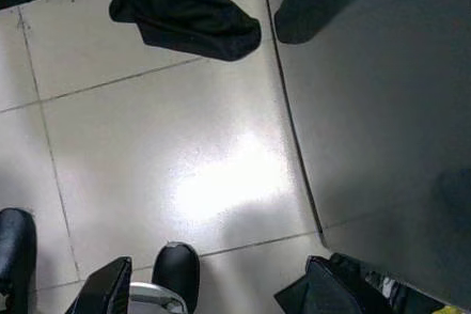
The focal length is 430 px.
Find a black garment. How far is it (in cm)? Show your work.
Position in the image: (178, 9)
Endpoints: (110, 12), (244, 12)
Size in pixels = 244 - 110 = 134 px
True size ≈ 20.4 cm
Depth = focal length * true size / size in pixels = 430 * 20.4 / 134 = 65.5 cm
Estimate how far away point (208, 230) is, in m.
0.646
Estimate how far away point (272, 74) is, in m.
0.631
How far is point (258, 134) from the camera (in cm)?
63.4
